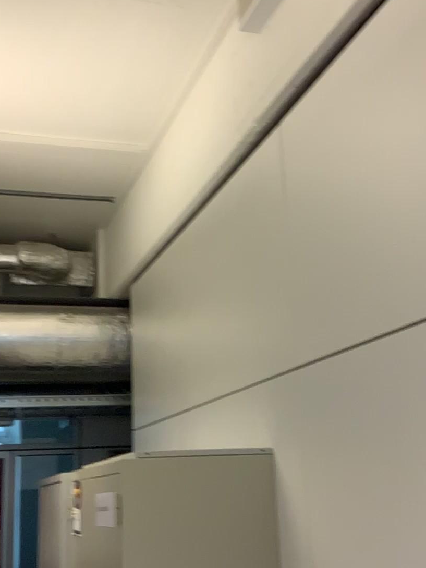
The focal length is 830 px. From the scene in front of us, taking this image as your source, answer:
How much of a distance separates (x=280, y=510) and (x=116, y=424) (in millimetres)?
2448

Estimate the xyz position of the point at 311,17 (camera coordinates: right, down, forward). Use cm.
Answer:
(30, -82, 256)

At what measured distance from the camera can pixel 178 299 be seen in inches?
156

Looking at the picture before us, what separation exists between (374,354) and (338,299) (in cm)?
26

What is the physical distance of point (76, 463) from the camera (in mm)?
4966

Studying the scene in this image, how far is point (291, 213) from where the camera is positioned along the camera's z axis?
2.72 m

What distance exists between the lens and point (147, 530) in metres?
2.54

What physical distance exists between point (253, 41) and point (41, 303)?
2.25m

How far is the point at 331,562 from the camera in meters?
2.36

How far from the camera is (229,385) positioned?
3265 mm

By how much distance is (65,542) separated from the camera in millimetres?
3800

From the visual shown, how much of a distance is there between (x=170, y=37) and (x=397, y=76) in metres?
1.45

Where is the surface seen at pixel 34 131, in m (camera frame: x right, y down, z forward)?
(-0.88, -0.75, 4.08)

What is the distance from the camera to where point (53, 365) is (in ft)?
16.0

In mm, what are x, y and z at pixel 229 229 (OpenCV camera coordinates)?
(65, -217, 3303)

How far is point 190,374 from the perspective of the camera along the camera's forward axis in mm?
3772
